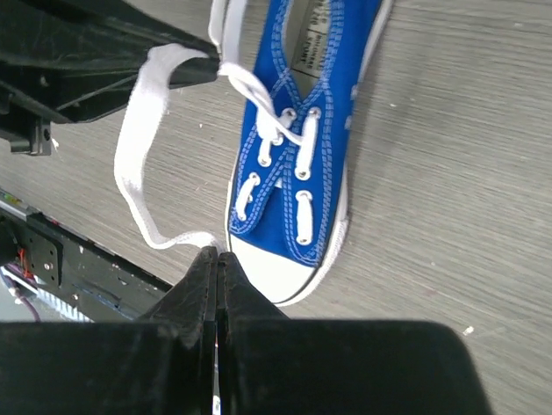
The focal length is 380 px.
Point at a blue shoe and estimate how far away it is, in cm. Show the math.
Position in the image: (287, 213)
Edges: (242, 134), (346, 155)
Apparent size = sqrt((346 - 242)^2 + (155 - 134)^2) = 106 px
Real size: about 6.9 cm
Distance = focal length * real size / apparent size = 380 * 6.9 / 106 = 24.7 cm
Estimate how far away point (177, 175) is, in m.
0.348
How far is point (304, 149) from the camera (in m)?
0.220
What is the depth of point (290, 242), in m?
0.256
